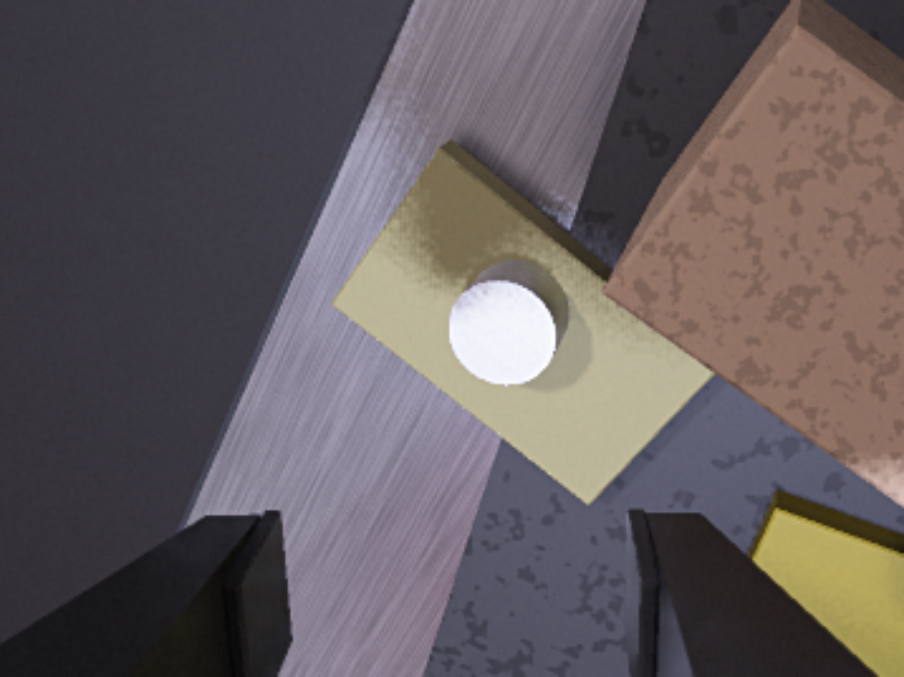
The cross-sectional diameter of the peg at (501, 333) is 2.0 centimetres.
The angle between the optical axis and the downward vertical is 27°.
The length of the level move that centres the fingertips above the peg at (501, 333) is 1.7 centimetres.
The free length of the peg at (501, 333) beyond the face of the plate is 1.3 centimetres.
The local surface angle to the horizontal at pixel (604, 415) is 0°.
